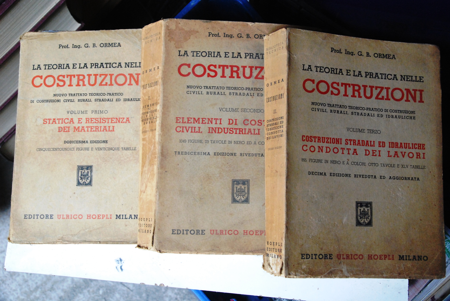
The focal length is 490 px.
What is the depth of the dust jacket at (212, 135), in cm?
53.6
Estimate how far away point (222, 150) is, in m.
0.515
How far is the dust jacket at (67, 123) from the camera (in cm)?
58.4
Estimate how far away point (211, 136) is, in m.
0.515
